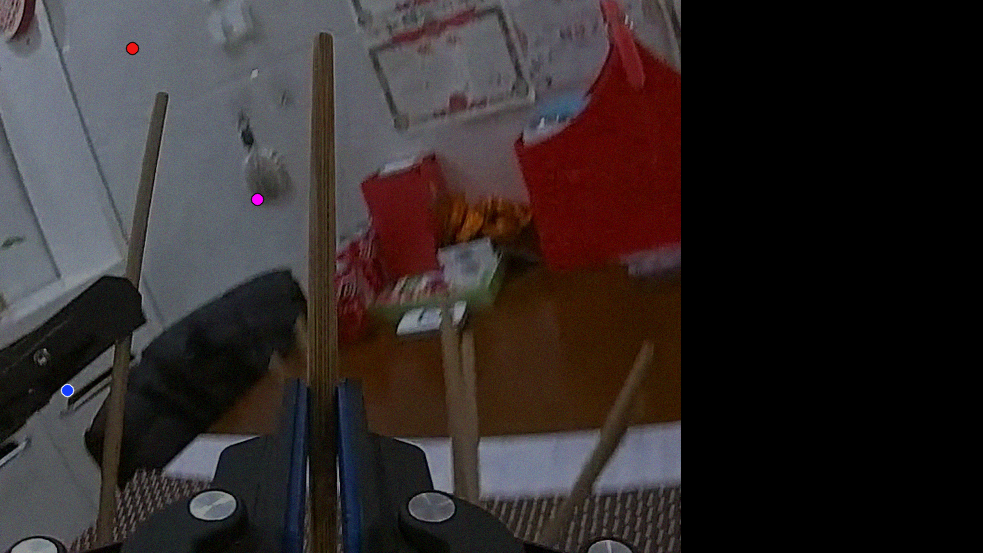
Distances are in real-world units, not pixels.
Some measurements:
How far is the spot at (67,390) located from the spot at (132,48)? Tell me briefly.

Approximately 2.8ft.

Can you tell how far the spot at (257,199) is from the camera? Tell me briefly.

About 4.2ft.

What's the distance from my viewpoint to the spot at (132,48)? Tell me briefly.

4.1ft or so.

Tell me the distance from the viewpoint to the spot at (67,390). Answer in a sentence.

It's about 4.2ft away.

